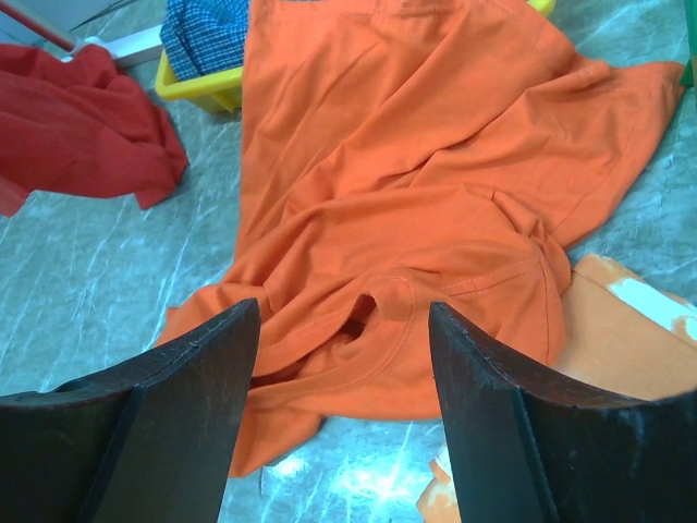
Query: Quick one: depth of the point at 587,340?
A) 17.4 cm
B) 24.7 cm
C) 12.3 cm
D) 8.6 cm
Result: B
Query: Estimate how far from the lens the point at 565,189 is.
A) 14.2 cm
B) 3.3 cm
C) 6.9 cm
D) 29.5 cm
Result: D
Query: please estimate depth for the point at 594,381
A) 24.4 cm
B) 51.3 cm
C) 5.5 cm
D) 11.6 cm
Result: A
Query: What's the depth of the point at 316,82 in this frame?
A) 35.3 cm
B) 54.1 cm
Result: A
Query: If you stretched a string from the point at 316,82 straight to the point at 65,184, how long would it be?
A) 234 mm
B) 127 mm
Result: A
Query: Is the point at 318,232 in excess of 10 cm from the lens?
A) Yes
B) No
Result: A
